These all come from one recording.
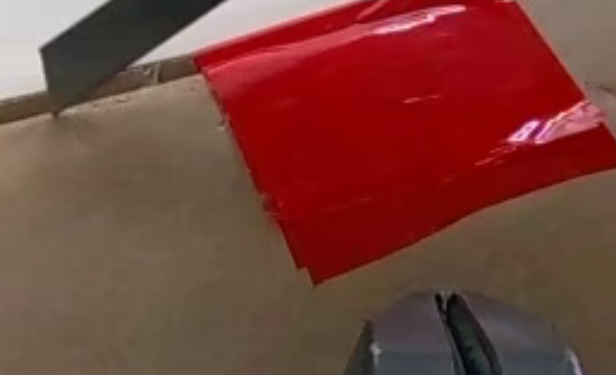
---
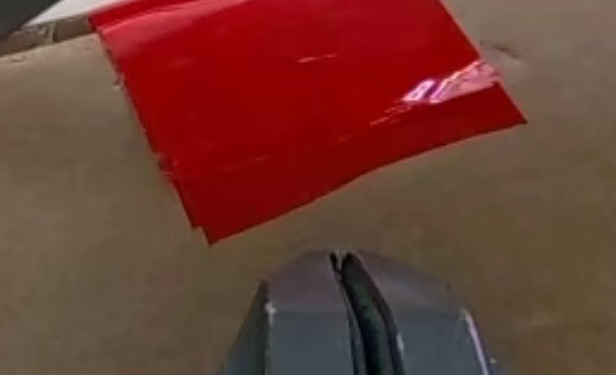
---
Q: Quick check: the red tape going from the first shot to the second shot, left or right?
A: Left
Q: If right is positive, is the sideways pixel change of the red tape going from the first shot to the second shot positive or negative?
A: Negative
